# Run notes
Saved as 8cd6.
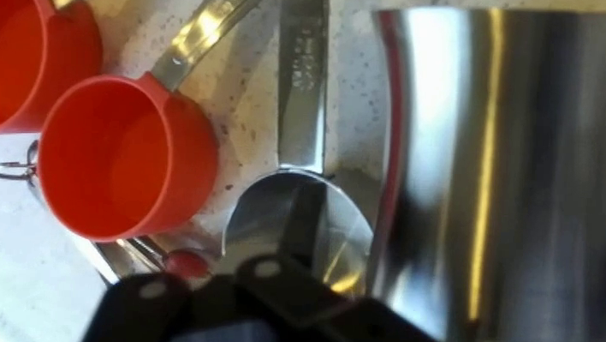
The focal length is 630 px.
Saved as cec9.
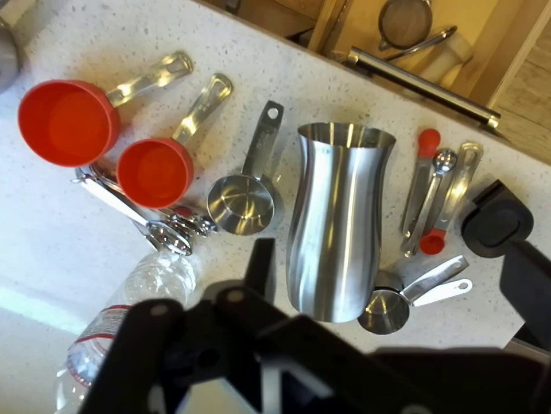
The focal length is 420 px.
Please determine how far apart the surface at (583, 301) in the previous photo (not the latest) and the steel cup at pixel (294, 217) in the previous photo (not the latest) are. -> Measured point to point, the surface at (583, 301) in the previous photo (not the latest) and the steel cup at pixel (294, 217) in the previous photo (not the latest) are 6.2 cm apart.
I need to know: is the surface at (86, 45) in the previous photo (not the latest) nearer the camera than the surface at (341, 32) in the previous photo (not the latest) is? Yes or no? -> No
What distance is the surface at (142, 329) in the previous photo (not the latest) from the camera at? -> Measured from the camera, the surface at (142, 329) in the previous photo (not the latest) is 10.3 cm away.
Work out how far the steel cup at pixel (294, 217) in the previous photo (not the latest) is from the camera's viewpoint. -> From the lens, the steel cup at pixel (294, 217) in the previous photo (not the latest) is about 14.0 cm away.
